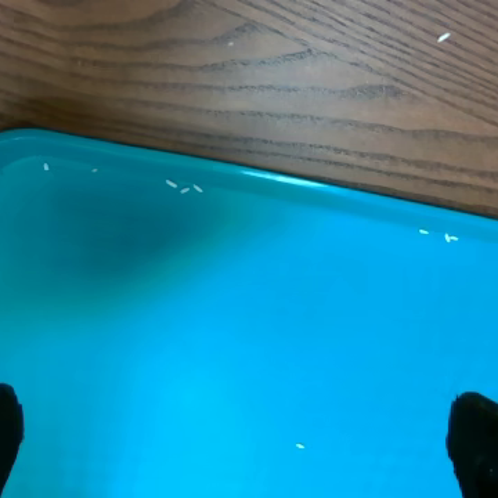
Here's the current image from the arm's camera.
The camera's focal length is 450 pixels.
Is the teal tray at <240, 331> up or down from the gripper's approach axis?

Down

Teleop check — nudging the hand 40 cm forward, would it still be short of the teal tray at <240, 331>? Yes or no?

No

